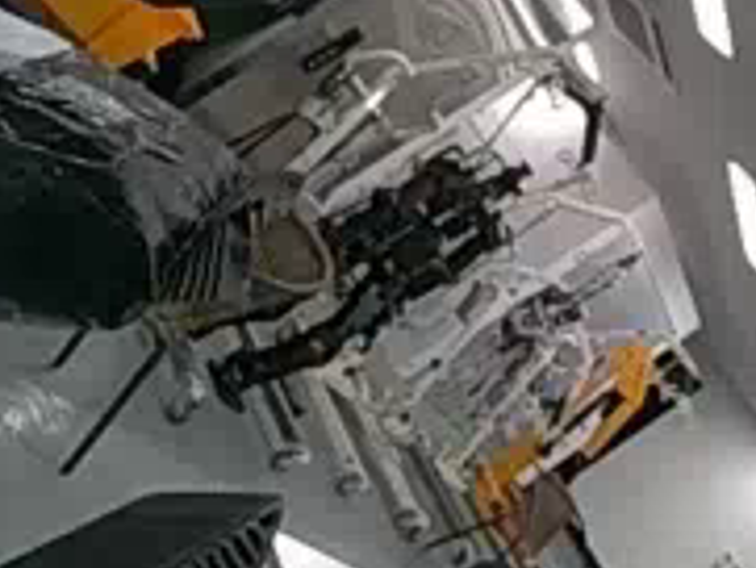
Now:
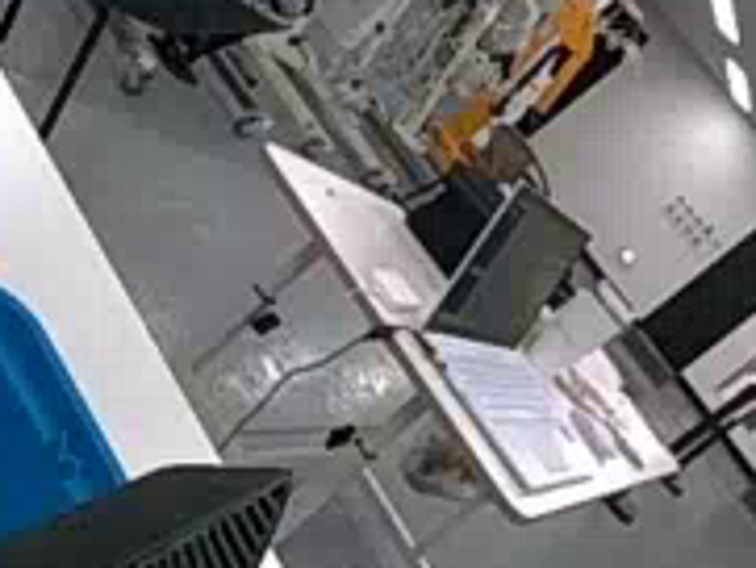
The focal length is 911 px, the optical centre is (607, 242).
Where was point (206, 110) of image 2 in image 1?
[247, 442]
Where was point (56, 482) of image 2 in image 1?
out of view
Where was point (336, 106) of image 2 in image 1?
[380, 441]
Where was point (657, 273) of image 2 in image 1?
out of view
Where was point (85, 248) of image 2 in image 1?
out of view
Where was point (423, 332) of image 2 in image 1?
out of view
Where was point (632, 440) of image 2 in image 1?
out of view
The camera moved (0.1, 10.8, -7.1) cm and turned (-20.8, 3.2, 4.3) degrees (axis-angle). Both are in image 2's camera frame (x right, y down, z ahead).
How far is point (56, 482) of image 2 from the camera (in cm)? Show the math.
Match in image 1: out of view, so can't triangulate
Estimated depth ≈ 29.2 cm
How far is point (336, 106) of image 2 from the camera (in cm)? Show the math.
Match in image 1: (380, 441)
Lens distortion: small
Corrected for the turn = (380, 441) rotated by (20.8, -3.2, -4.3) degrees = (332, 125)
Shift in y = 125 − 106 = 19 px
Pixels from centre = 125 − 242 = -117 px
Depth = (focal length × move down − pixels from centre × move ahead) ÷ shift = (911 × 10.8 − (-117) × (-7.1)) ÷ 19 = (9838.8 − 830.7) ÷ 19 = 9008.1 ÷ 19 = 474.1 cm
